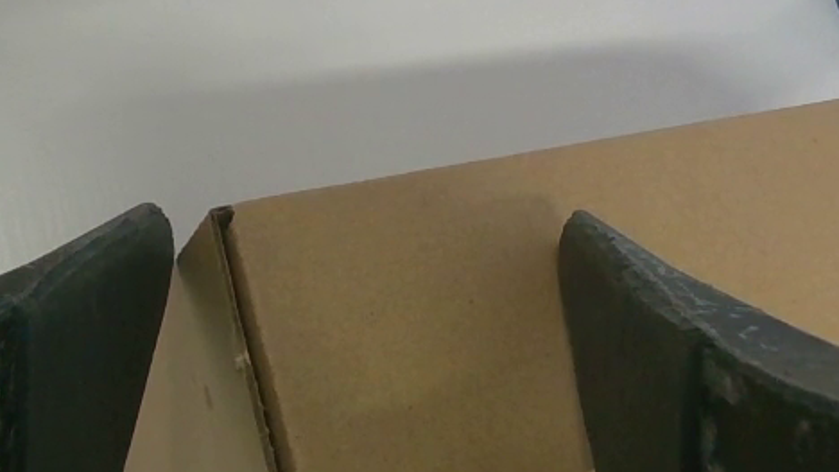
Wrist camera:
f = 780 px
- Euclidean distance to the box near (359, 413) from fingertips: 45 mm.
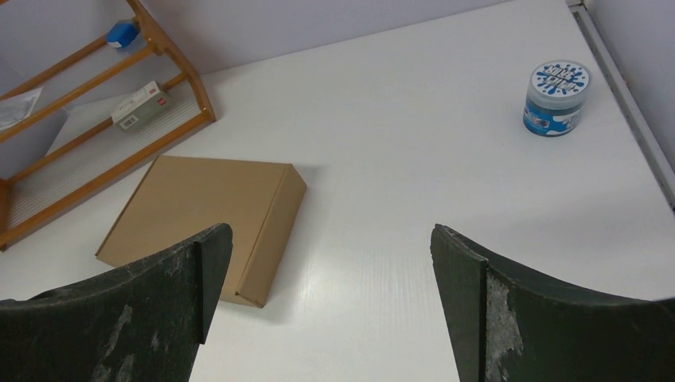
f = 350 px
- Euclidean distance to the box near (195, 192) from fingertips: 403 mm.
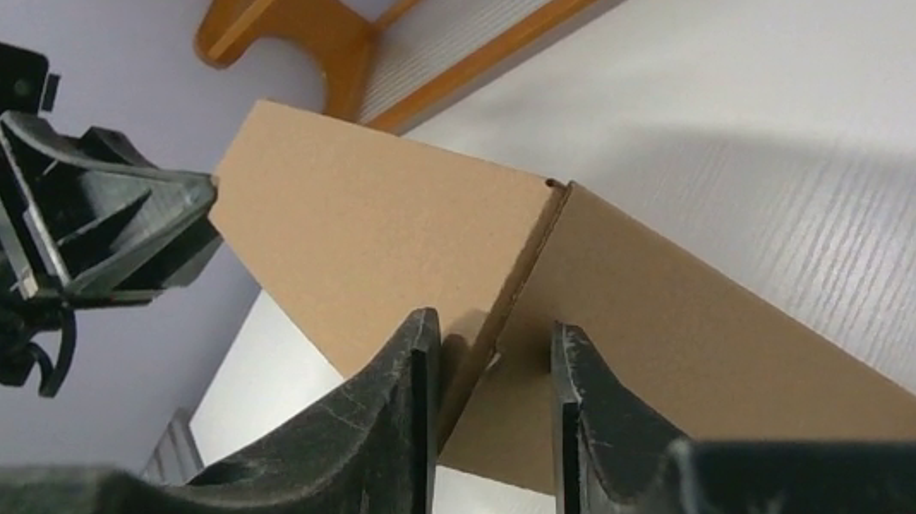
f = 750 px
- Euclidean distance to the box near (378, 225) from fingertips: 69 mm.
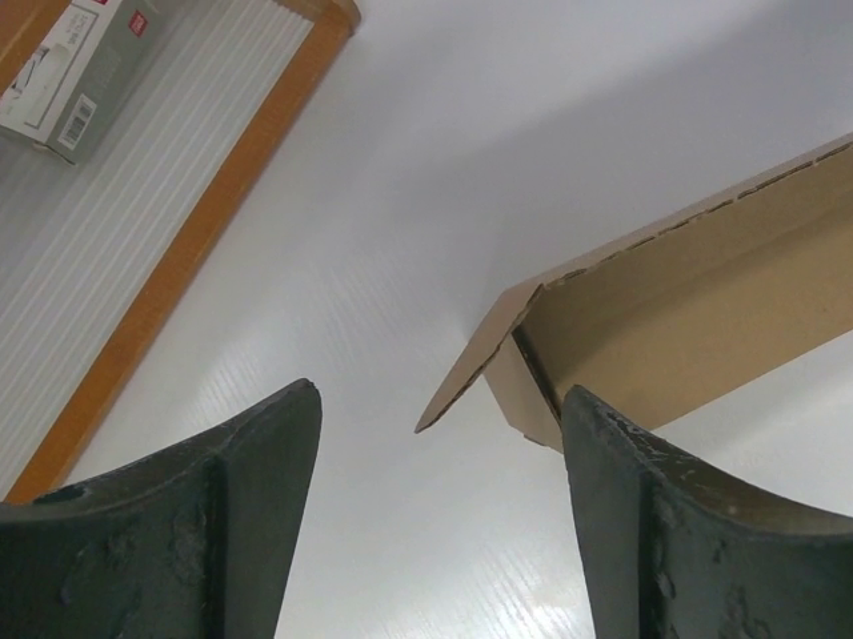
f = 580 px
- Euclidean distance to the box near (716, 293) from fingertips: 115 mm.
